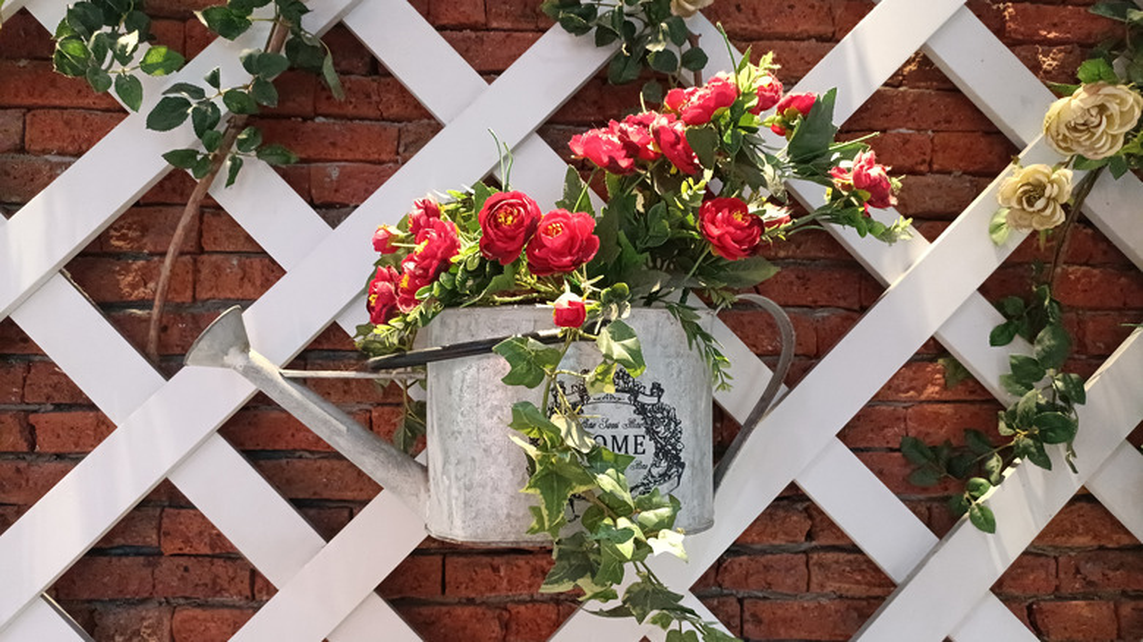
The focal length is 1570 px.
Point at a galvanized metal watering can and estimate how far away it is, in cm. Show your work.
Position in the image: (485, 414)
Endpoints: (186, 361), (753, 422)
Size in pixels = √((753 - 186)² + (422 - 361)²) = 570 px
Real size ≈ 40.5 cm
Distance from the camera = focal length · real size / size in pixels = 1570 · 40.5 / 570 = 111.6 cm
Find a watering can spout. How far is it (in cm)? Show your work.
Position in the image: (311, 409)
Endpoints: (205, 330), (425, 497)
Size in pixels = √((425 - 205)² + (497 - 330)²) = 276 px
Real size ≈ 20.2 cm
Distance from the camera = focal length · real size / size in pixels = 1570 · 20.2 / 276 = 114.9 cm
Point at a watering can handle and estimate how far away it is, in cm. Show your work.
Position in the image: (770, 387)
Endpoints: (717, 490), (784, 311)
Size in pixels = √((784 - 717)² + (490 - 311)²) = 191 px
Real size ≈ 15.0 cm
Distance from the camera = focal length · real size / size in pixels = 1570 · 15.0 / 191 = 123.3 cm
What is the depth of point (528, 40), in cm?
133.3
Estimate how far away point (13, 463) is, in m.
1.305
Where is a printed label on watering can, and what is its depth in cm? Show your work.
Position in the image: (636, 430)
Endpoints: (579, 381), (679, 481)
Size in pixels = √((679 - 579)² + (481 - 381)²) = 141 px
Real size ≈ 9.9 cm
Distance from the camera = focal length · real size / size in pixels = 1570 · 9.9 / 141 = 110.2 cm
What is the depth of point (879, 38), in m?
1.318
